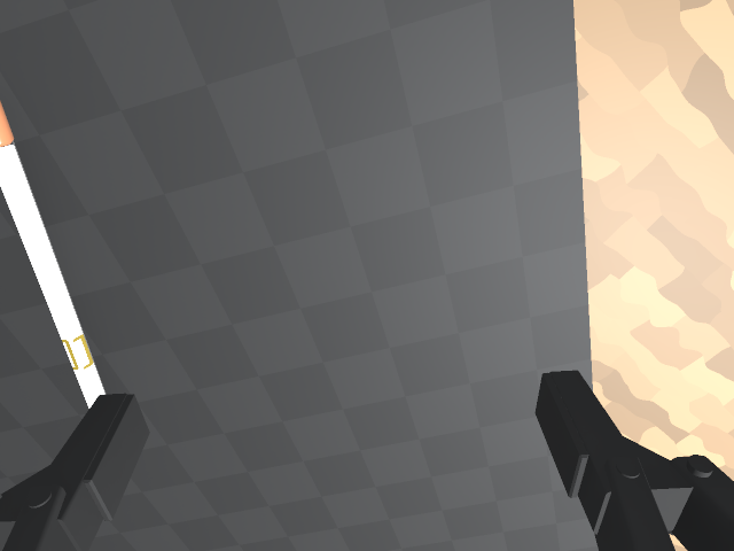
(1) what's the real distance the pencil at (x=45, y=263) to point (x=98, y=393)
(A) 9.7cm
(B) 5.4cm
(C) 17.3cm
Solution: B
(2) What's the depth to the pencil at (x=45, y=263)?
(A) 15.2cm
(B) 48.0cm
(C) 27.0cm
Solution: A
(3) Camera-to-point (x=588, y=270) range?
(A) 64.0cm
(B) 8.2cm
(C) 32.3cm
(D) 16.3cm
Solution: D
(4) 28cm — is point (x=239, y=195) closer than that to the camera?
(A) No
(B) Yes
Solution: B
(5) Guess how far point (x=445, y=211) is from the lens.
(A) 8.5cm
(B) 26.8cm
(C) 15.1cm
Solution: C
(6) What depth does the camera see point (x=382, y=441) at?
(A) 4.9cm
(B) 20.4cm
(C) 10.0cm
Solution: B
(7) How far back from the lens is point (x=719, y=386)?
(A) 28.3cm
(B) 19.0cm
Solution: B
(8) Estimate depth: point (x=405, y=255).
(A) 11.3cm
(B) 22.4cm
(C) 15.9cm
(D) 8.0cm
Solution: C
